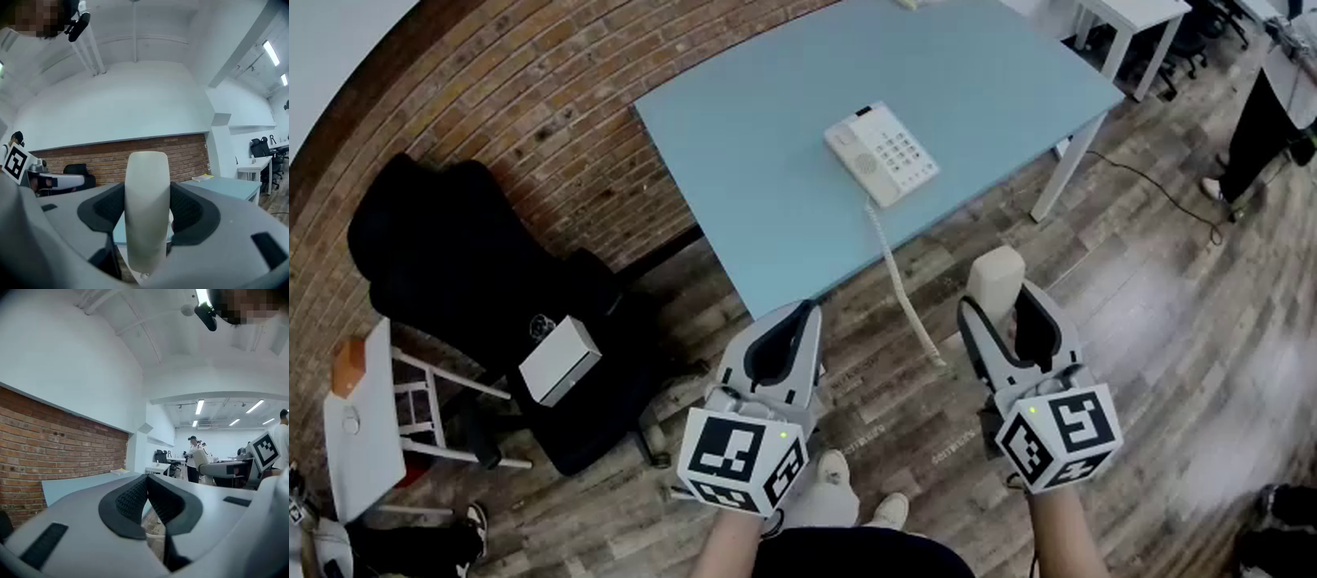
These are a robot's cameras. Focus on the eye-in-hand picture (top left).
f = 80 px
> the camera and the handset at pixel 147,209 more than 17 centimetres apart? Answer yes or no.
No
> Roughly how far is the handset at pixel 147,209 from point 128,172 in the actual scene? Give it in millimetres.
It's about 46 millimetres.
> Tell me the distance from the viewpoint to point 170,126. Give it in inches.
Around 42.5 inches.
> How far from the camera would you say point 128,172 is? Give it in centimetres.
Point 128,172 sits about 9.6 centimetres away.
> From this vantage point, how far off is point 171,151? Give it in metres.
Depth: 1.160 metres.
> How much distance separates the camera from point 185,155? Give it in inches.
I'd estimate 45.2 inches.
